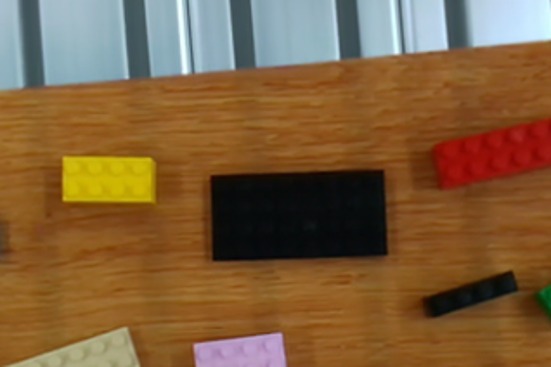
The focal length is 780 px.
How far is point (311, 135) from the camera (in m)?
0.292
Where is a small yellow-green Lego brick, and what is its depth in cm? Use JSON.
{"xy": [104, 180], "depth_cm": 28.3}
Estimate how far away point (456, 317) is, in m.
0.289
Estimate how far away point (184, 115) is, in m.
0.294
